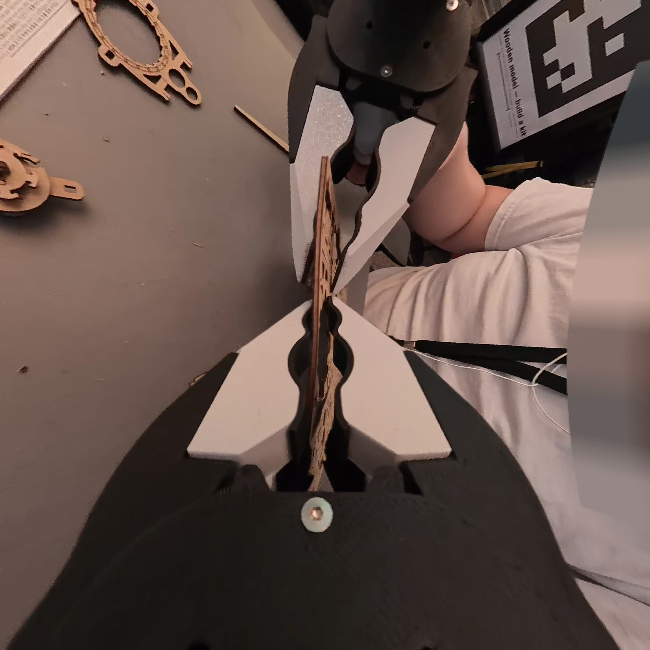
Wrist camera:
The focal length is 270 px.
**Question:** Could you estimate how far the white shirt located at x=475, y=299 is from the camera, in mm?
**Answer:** 322 mm.

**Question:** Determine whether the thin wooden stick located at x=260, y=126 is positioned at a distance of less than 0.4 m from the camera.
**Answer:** Yes.

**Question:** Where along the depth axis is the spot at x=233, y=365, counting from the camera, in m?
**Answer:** 0.090 m.

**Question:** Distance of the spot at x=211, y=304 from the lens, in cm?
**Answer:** 19.4 cm.

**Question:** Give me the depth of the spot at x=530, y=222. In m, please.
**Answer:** 0.321 m.

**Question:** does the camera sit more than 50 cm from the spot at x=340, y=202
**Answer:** No.

